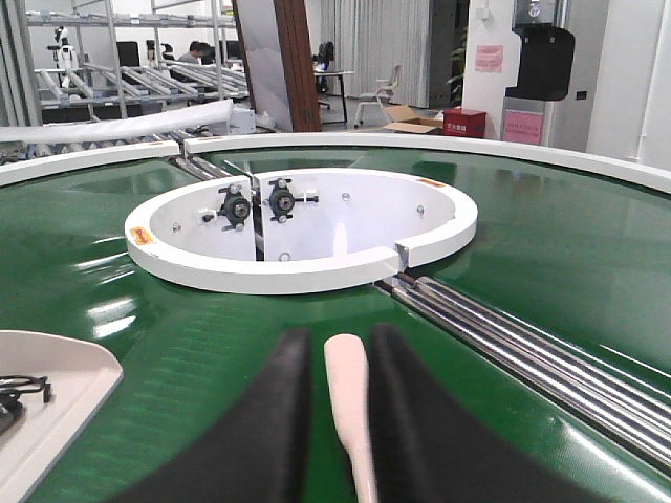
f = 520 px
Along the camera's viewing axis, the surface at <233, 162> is 1.52 m out.
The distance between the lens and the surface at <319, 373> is 0.55 m.
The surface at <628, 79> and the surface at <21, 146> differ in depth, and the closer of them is the surface at <21, 146>.
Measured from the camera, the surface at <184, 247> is 1.03 m away.
